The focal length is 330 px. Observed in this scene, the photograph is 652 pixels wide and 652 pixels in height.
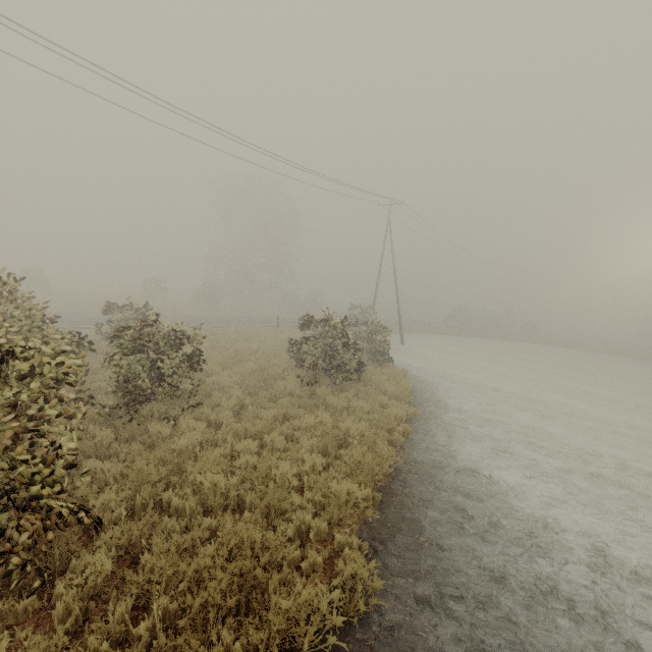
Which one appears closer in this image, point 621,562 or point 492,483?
point 621,562

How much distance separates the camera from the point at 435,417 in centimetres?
1110

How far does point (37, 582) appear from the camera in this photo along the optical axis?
3.54 m

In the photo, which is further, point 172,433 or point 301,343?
point 301,343

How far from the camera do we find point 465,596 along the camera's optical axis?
438 cm

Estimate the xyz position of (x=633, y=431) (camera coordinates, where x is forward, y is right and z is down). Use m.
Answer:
(12.68, 11.95, 4.10)

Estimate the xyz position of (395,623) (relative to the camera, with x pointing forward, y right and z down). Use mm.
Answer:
(3871, 829, 3538)

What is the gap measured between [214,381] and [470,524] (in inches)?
315

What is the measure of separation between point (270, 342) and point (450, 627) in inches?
645

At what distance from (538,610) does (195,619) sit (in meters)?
4.35

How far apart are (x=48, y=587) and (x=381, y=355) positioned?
1423cm

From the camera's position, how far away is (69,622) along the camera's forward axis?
3.28 m

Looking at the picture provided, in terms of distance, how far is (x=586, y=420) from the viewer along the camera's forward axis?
1329 centimetres

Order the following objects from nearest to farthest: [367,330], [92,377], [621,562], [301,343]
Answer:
[621,562], [92,377], [301,343], [367,330]

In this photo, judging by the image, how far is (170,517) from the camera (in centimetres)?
465

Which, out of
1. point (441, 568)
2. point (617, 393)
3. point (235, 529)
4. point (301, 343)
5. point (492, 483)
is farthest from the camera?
point (617, 393)

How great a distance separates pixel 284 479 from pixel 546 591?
4.19 metres

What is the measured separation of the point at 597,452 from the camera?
1001 centimetres

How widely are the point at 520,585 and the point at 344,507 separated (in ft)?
8.77

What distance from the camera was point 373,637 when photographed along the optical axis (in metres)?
3.69

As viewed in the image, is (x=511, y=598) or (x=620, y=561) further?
(x=620, y=561)

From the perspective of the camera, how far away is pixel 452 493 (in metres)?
6.72

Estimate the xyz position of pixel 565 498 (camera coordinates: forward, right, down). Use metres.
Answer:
(7.17, 5.28, 3.80)
